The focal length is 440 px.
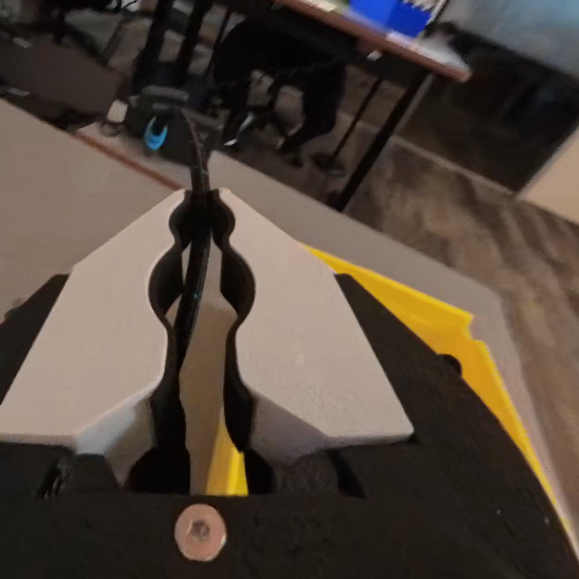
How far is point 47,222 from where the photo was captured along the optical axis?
431mm

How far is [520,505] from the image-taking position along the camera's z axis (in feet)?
0.222

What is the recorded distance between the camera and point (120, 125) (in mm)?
630

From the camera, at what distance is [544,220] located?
12.559ft

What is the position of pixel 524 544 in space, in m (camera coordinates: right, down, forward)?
(0.027, 0.030, 0.064)

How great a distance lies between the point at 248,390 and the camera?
74 mm

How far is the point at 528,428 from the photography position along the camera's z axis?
0.563 metres

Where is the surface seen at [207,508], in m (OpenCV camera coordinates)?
(-0.011, 0.026, 0.056)

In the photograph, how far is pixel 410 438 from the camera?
72 millimetres

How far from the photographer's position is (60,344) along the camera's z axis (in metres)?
0.074

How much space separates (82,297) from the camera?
3.30 inches
